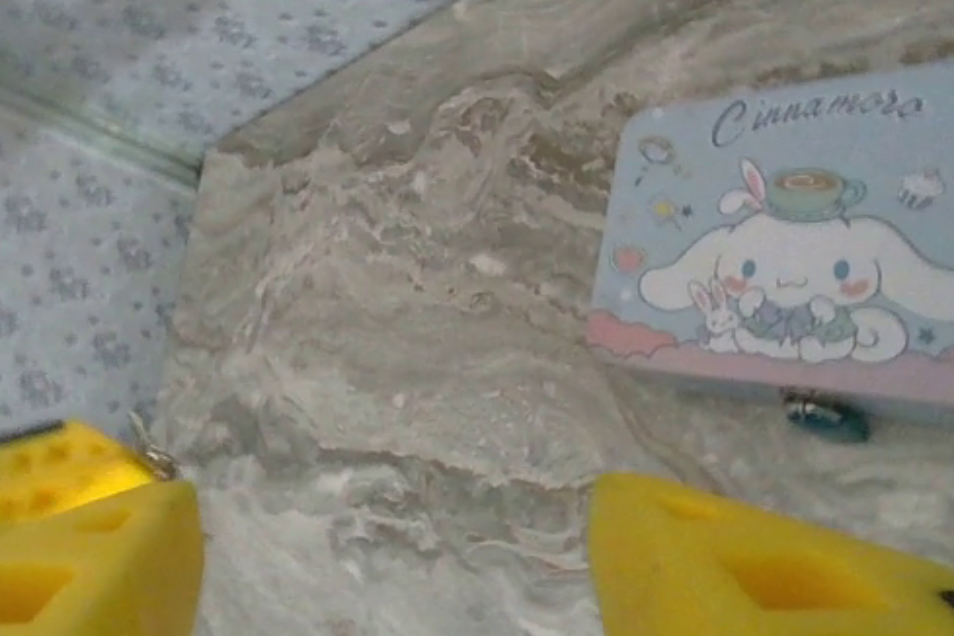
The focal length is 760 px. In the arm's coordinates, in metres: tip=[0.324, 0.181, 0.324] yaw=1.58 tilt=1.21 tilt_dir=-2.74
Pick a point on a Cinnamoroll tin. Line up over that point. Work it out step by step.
Cinnamoroll tin: pixel (795, 196)
Where the gripper would land: right of the picture
Offset right in the picture ≈ 0.006 m (measured parallel to the ground, though from here the point appears left of the landing spot)
Offset up in the picture ≈ 0.158 m
Picture right, in the arm's axes = (cos(yaw), sin(yaw)) = (cos(1.58), sin(1.58)) = (-0.009, 1.000)
Picture up, in the arm's axes = (-sin(yaw), cos(yaw)) = (-1.000, -0.009)
Move = offset right * picture right + offset up * picture up = 0.006 * (-0.009, 1.000) + 0.158 * (-1.000, -0.009) = (-0.158, 0.005) m
New position = tip + move = (0.324, 0.181) + (-0.158, 0.005) = (0.166, 0.186) m
Distance to move = sqrt((-0.158)^2 + 0.005^2) = 0.158 m
Lined up before the move (within 0.02 m)? 0.158 >= 0.02, so no
